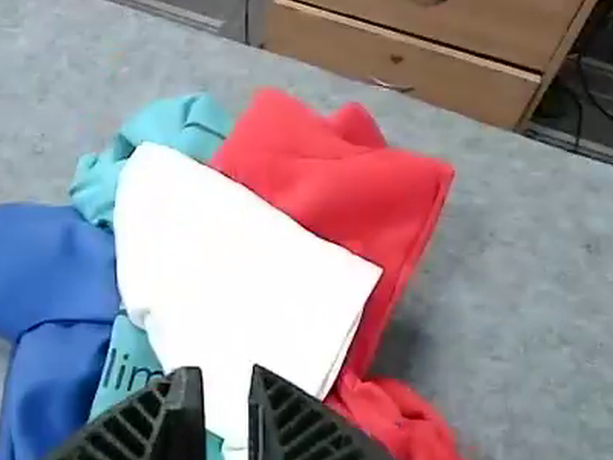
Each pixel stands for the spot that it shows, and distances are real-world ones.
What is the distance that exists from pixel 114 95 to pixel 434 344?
27.4 cm

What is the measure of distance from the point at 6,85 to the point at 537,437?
416 millimetres

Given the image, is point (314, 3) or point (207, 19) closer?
point (314, 3)

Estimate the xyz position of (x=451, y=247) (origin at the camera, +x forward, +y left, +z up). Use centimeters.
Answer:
(45.6, -9.1, -1.2)

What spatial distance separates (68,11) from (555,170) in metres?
0.37

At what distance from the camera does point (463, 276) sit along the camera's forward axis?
1.456 ft

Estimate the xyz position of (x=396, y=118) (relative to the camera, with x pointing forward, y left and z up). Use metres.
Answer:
(0.511, -0.063, 0.078)

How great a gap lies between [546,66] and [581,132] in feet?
1.14

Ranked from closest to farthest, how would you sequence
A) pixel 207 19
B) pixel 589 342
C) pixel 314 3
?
1. pixel 589 342
2. pixel 314 3
3. pixel 207 19

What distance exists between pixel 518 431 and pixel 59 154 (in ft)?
1.09

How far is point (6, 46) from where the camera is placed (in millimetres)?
511

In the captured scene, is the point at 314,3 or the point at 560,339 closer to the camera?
the point at 560,339

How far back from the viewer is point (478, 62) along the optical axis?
1.19 metres

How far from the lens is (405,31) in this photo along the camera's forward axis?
120.8 centimetres

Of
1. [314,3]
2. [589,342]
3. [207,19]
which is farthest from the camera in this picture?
[207,19]

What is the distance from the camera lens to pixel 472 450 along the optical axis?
38.6 centimetres

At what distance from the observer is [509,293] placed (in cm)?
43.9

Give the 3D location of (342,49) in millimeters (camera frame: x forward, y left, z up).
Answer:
(1271, -62, 317)

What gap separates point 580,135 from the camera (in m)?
1.46

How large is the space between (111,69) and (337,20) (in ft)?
2.59

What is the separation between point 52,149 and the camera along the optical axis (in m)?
0.46

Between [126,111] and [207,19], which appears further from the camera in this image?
[207,19]

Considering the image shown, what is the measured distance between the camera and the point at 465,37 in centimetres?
117.8
